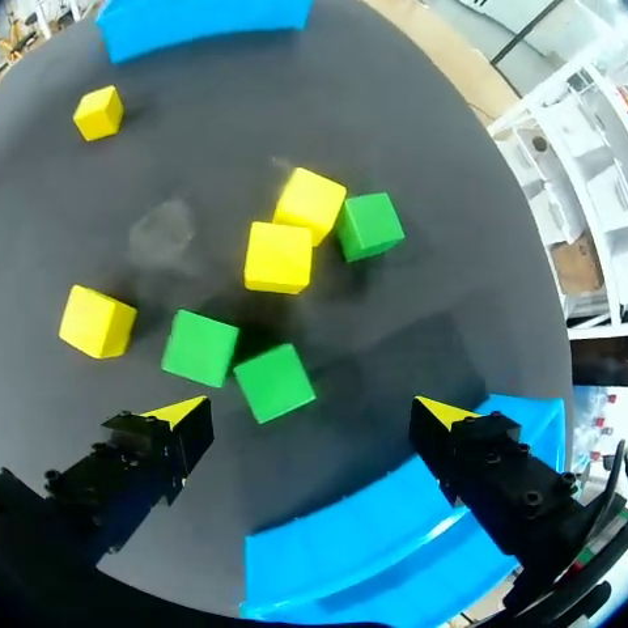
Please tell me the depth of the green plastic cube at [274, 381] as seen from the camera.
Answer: 11.9 centimeters
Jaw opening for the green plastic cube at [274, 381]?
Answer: 3.0 centimeters
